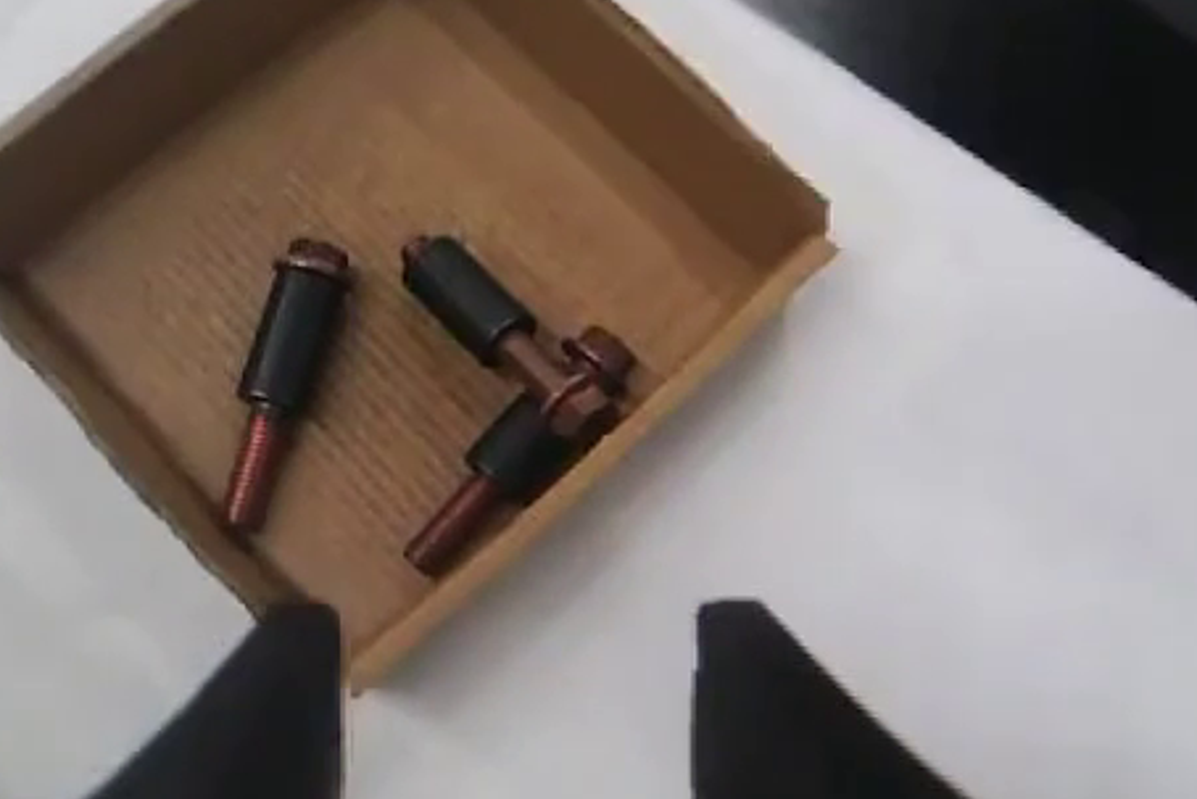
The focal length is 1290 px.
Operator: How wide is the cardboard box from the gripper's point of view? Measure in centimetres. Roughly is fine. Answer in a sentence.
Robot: For the cardboard box, the width is 16 cm.
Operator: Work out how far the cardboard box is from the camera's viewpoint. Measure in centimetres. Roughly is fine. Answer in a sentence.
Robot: The camera depth at the cardboard box is 35 cm.
